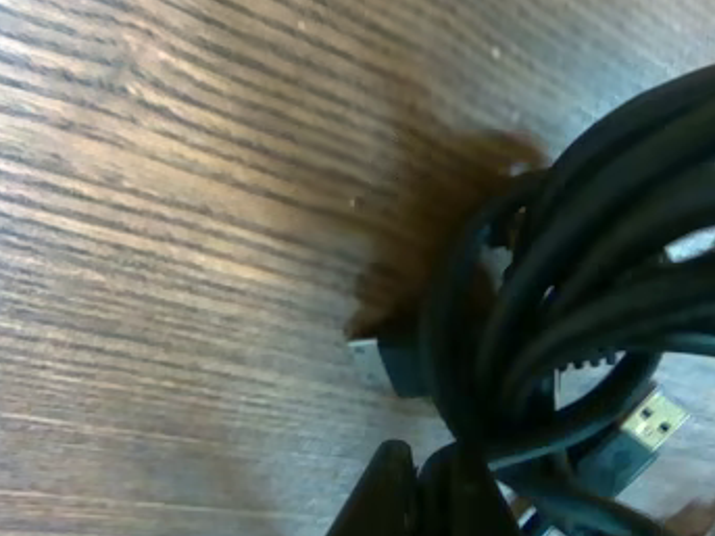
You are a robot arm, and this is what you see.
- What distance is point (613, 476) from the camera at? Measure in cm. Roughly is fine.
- Approximately 14cm.
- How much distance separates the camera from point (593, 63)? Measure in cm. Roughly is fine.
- The depth is 11cm.
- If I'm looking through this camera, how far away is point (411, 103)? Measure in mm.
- It's roughly 105mm from the lens.
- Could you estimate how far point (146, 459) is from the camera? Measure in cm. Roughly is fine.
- I'd say 12cm.
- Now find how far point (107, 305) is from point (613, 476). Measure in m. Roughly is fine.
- roughly 0.10m
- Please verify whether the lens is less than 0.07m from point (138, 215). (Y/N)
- N
